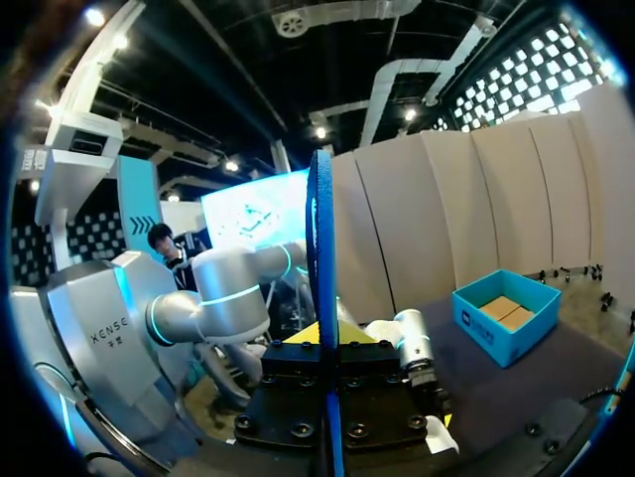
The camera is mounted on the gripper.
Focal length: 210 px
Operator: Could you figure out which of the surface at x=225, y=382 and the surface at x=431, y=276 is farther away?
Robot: the surface at x=431, y=276
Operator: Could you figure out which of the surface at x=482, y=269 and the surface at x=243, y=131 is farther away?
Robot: the surface at x=243, y=131
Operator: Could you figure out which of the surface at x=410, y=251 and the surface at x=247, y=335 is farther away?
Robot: the surface at x=410, y=251
